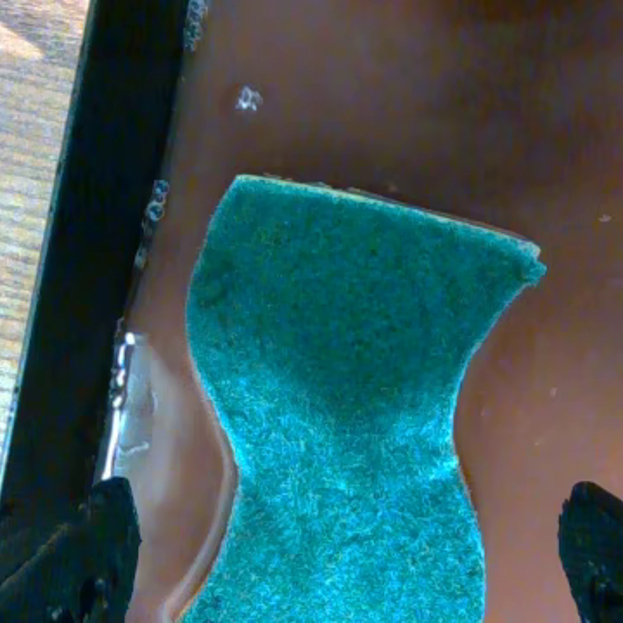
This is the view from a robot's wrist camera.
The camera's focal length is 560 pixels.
Find the gripper displacement, left-right and up-down in the camera view, that aligns it with the green sponge at pixel column 352, row 293.
(A) right: 0.1 centimetres and up: 2.4 centimetres
(B) right: 0.1 centimetres and down: 2.4 centimetres
(A) right: 0.1 centimetres and up: 2.4 centimetres
How far ahead of your fingertips is the green sponge at pixel column 352, row 293, counting only the way the gripper faces?
(A) 3.7 centimetres
(B) 7.6 centimetres
(A) 3.7 centimetres
